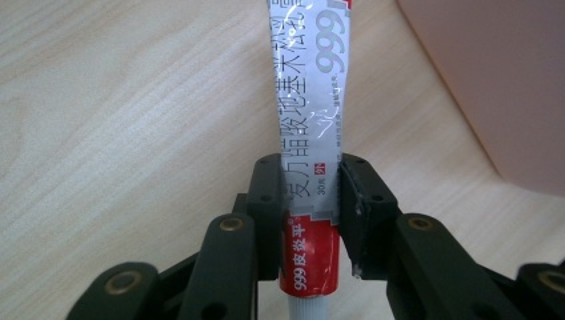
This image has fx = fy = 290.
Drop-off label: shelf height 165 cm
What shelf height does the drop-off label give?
The label gives a shelf height of 165 cm.
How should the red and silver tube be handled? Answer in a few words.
Gently, without squeezing hard
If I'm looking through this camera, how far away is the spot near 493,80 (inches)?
5.0 inches
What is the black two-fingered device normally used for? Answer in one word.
Gripping
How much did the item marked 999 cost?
I can't tell its price from the photo.
